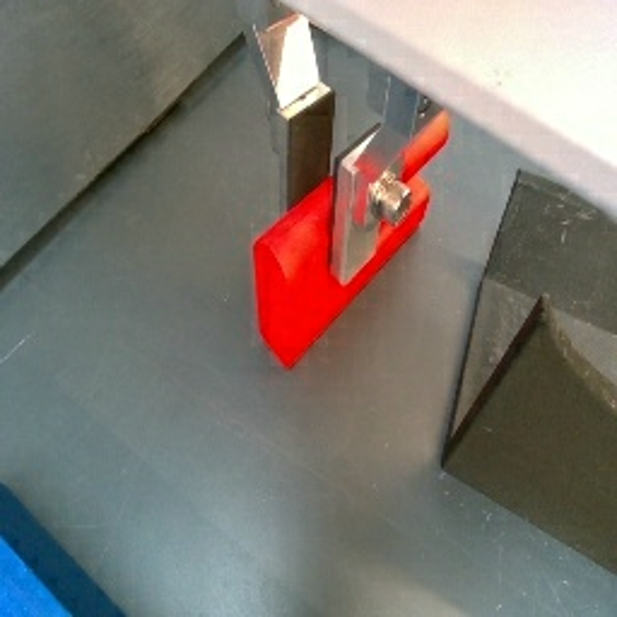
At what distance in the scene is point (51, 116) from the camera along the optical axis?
0.197 meters

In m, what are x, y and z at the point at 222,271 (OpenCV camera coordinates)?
(-0.040, -0.015, 0.191)

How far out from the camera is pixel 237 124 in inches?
9.81

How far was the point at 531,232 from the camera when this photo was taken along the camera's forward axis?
173 mm

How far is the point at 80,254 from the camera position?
19.5 cm

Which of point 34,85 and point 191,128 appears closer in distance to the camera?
point 34,85

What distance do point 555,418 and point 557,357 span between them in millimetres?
19

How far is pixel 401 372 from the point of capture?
6.51 inches

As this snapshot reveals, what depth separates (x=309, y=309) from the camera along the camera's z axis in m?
0.157

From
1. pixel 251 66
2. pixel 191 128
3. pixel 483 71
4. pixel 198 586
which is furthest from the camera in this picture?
pixel 251 66

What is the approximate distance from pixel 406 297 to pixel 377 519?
8.1 cm

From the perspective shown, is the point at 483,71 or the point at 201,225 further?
the point at 201,225

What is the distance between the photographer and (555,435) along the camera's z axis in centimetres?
10.6

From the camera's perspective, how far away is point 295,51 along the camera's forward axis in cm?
13.0

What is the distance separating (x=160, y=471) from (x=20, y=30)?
183mm

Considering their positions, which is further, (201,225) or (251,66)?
(251,66)

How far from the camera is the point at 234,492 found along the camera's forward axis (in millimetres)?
141

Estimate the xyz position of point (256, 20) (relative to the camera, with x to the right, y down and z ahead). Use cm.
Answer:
(-1.4, -7.0, 11.9)

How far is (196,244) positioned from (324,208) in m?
0.084

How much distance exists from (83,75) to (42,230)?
0.231 ft

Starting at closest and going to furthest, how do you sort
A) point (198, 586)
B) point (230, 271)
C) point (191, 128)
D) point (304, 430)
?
point (198, 586) < point (304, 430) < point (230, 271) < point (191, 128)

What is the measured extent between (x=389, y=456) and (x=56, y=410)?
0.137 m

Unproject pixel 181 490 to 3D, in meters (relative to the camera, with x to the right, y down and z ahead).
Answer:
(-0.045, 0.051, 0.141)
